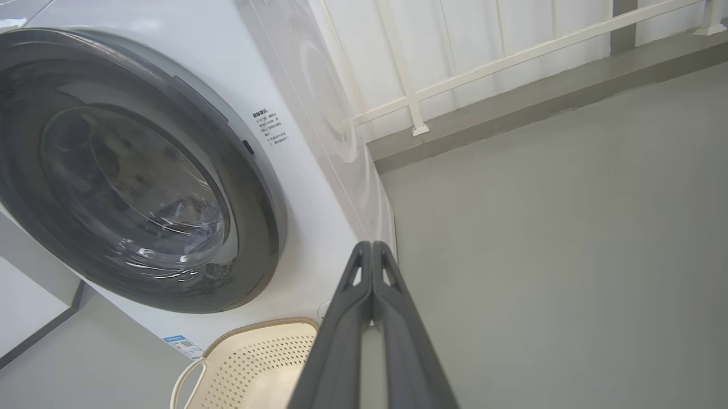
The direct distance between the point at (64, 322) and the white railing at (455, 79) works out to ninety-one inches.
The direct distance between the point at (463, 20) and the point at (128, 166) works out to forty-nine inches.
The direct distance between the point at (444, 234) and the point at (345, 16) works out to thirty-eight inches.
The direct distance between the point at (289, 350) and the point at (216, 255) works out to eleven inches.
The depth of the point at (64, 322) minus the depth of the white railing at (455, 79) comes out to eleven inches.
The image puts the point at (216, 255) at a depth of nineteen inches.
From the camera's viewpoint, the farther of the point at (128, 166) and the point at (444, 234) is the point at (444, 234).
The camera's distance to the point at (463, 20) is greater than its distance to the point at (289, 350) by eighteen inches.
